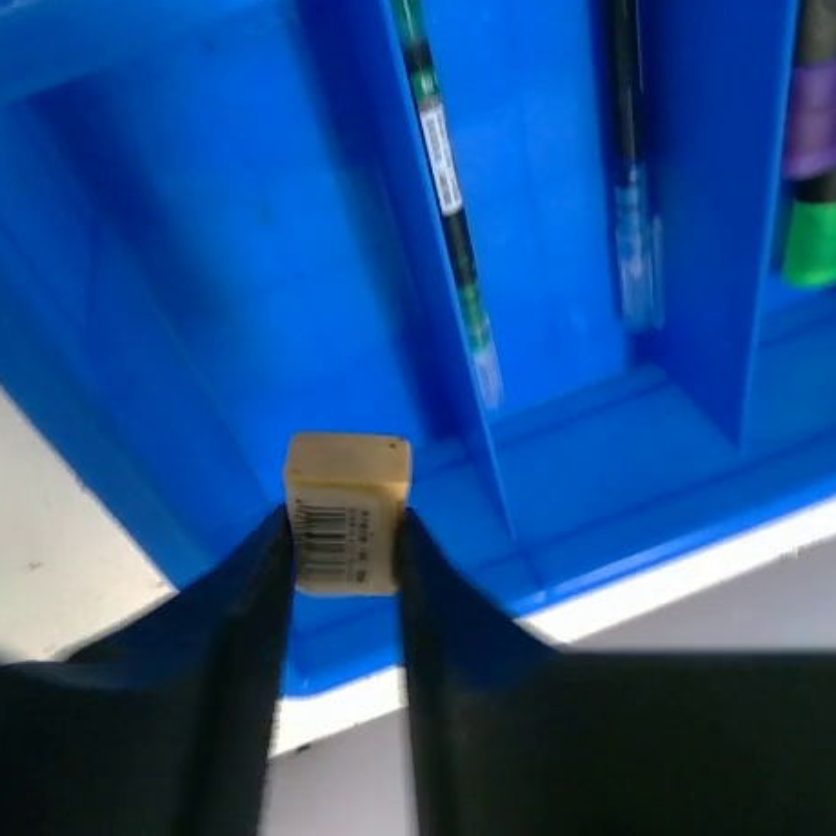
Q: Which way must you shift to be aligned with the bright blue tray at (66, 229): left or right?
A: left
Q: Checking alignment with the marker: does the arm go left or right?
A: right
Q: Along the approach direction, how far is the marker past the fingertips, in inches? Leave out the unit.
A: 4.7
Q: How long is a straight line from the fingertips to the beige eraser, in inches? Leave out the unit.
A: 0.8
Q: How far in front of the tool tip does the bright blue tray sit along the tool axis, ignoring sideways offset, in inches? Leave out the unit.
A: 2.5
